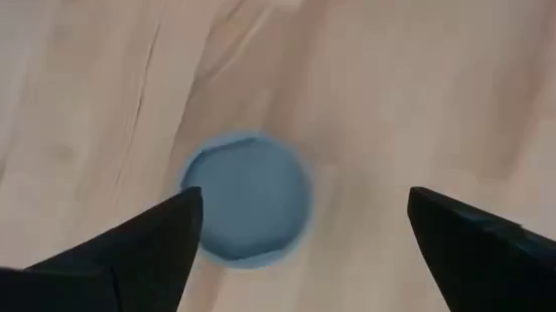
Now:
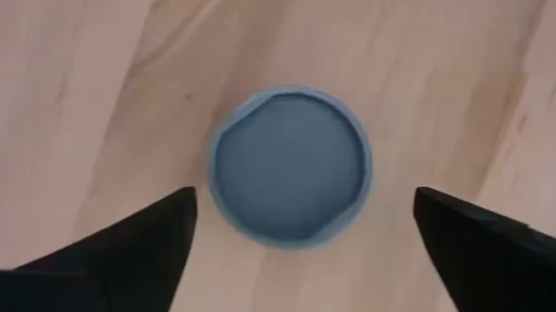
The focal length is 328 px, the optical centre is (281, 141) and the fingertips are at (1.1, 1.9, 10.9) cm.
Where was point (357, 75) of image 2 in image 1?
[384, 79]
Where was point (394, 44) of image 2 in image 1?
[416, 50]
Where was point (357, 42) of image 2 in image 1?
[383, 49]
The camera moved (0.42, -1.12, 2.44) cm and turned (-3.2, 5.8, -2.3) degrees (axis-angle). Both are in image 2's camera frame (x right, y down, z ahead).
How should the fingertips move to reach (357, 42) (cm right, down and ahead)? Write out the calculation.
In image 1: (383, 49)
Lens distortion: small
With the camera's turn undone = (383, 49) rotated by (3.2, -5.8, 2.3) degrees = (353, 35)
Disparity in y = 35 − 42 = -7 px, too small to triangulate
Depth ≈ 16.1 cm
Right of the camera = (x − centre x) × depth ÷ focal length = (357 − 281) × 16.1 ÷ 328 = 3.7 cm
Down from the camera = (y − centre y) × depth ÷ focal length = (42 − 141) × 16.1 ÷ 328 = -4.9 cm
From the fingertips = (right, down, depth) − fingertips = (3.7, -4.9, 16.1) − (1.1, 1.9, 10.9) = (2.6, -6.8, 5.2) cm
Between the fingers? no
